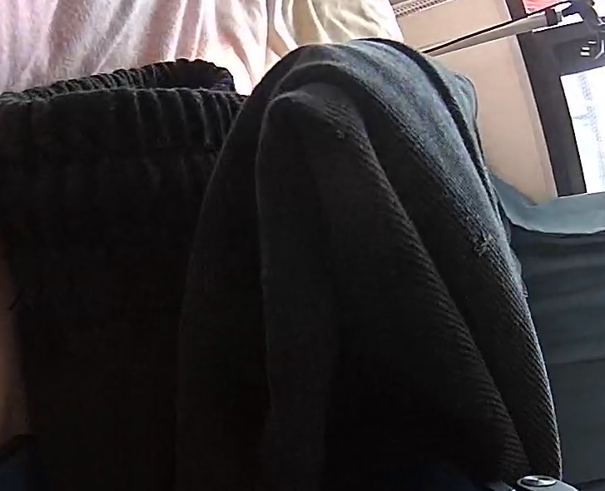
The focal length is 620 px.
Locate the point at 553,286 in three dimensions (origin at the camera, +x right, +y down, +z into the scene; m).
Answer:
(0.757, 0.111, 1.764)

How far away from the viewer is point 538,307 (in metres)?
1.803

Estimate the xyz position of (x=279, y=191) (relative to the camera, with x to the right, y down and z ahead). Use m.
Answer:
(-0.004, -0.009, 0.105)

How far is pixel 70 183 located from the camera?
11.9cm

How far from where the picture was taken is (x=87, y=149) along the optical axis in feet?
0.394

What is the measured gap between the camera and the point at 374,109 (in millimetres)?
110

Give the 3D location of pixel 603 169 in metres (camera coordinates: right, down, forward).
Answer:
(0.957, -0.253, 1.805)

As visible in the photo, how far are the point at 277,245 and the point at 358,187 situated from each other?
0.055 ft

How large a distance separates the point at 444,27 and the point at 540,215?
0.575 m

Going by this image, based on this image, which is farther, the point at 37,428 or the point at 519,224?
the point at 519,224

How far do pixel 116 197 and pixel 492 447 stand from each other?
0.088 metres

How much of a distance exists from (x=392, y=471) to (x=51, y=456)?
0.072m

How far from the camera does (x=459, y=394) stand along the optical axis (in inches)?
4.22

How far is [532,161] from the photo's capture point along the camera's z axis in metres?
1.736

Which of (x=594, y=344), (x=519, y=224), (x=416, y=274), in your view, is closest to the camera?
(x=416, y=274)

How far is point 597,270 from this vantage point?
1.709m

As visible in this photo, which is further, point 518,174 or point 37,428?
point 518,174

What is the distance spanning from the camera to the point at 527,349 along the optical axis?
0.364ft

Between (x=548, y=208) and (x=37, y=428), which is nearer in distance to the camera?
(x=37, y=428)

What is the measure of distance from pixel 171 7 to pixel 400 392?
0.537 feet

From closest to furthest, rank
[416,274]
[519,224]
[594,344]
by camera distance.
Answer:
1. [416,274]
2. [519,224]
3. [594,344]

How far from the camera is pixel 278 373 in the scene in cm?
10.6

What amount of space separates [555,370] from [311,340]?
1996 mm
